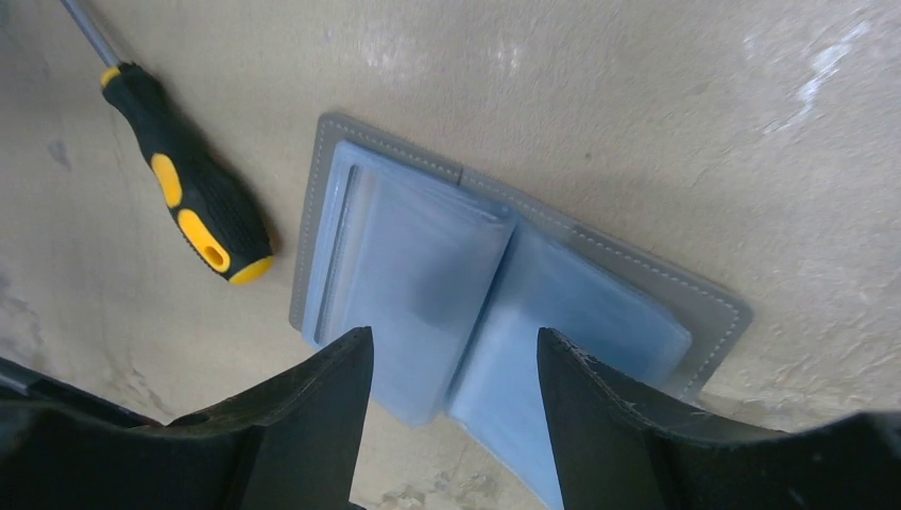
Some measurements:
Question: Depth estimate for the screwdriver, please.
A. 3 inches B. 16 inches C. 33 inches D. 7 inches
Answer: D

Question: Which way is the screwdriver from the fingertips, left or right, and how far?
A. 4 inches left B. 4 inches right
Answer: A

